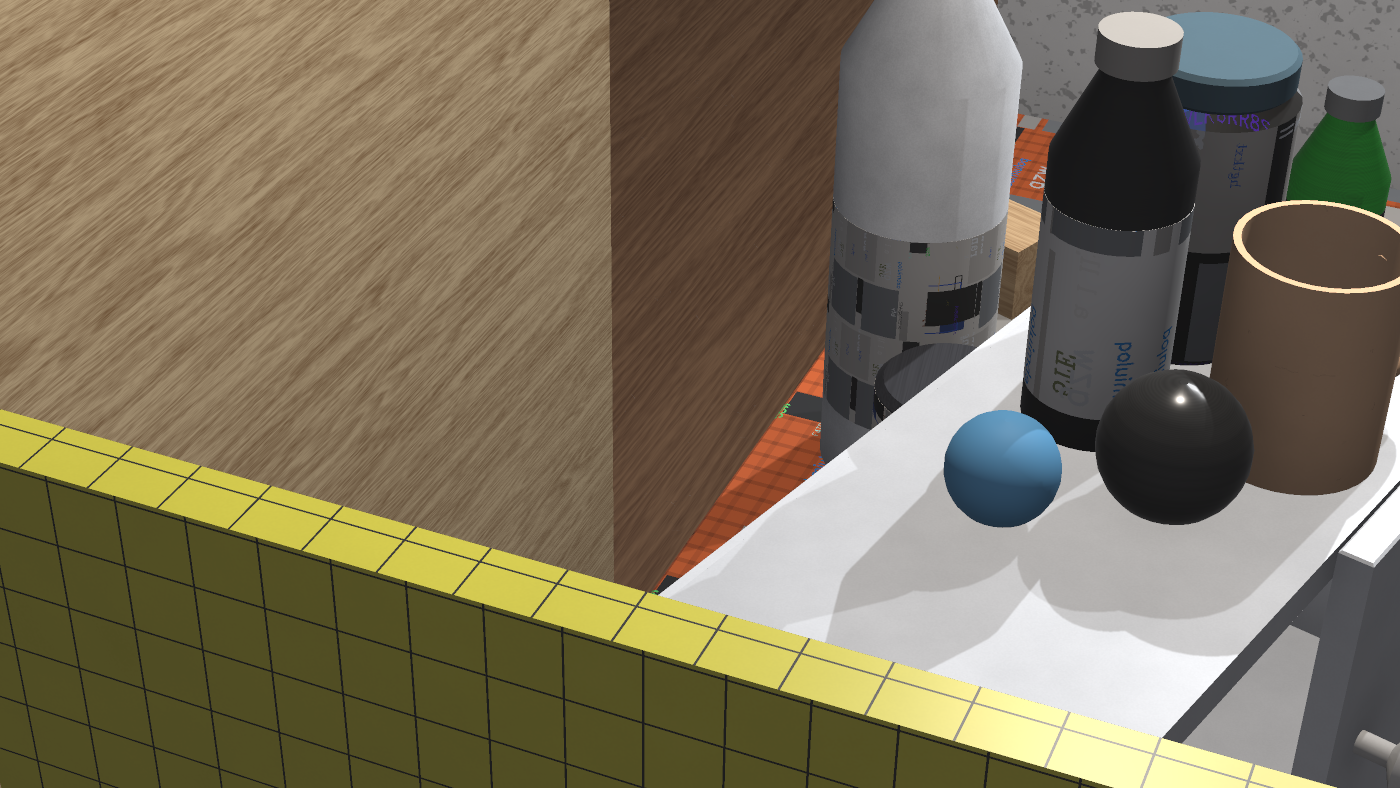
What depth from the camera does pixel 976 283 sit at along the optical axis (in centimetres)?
115.7

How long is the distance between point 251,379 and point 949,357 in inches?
16.89

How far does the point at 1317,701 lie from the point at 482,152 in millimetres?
815

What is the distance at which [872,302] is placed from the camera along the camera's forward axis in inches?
45.72

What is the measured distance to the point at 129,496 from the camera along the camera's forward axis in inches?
23.30

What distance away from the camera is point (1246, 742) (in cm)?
104.7

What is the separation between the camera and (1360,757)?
3.043ft

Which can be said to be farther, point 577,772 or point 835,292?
point 835,292

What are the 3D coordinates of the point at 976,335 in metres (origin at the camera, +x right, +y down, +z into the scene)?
(0.140, -0.030, 1.178)

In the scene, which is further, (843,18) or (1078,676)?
(843,18)

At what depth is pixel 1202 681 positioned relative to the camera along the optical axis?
0.783 metres

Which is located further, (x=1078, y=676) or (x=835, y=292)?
(x=835, y=292)

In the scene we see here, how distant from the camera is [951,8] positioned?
108.6 cm

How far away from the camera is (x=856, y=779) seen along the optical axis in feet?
1.768

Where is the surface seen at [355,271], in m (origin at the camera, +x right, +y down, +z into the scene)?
(-0.210, -0.075, 1.421)

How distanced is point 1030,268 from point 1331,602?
52.7 cm

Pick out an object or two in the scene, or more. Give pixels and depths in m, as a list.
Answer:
- ball (1002,468): 0.825 m

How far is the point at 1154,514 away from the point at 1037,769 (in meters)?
0.334
